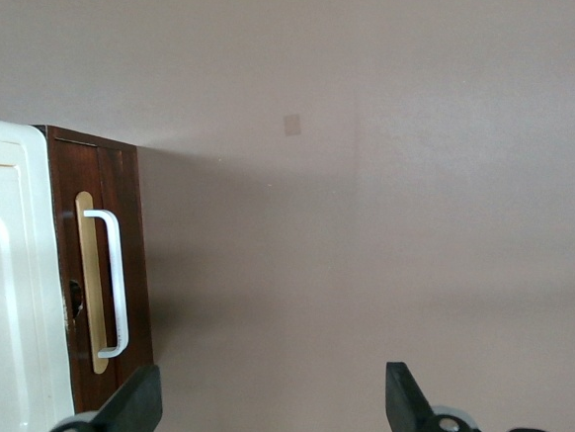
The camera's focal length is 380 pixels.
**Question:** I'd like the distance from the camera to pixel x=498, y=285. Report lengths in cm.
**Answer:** 58.7 cm

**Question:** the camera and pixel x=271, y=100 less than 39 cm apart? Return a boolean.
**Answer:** False

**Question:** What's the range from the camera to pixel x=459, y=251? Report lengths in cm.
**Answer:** 58.3 cm

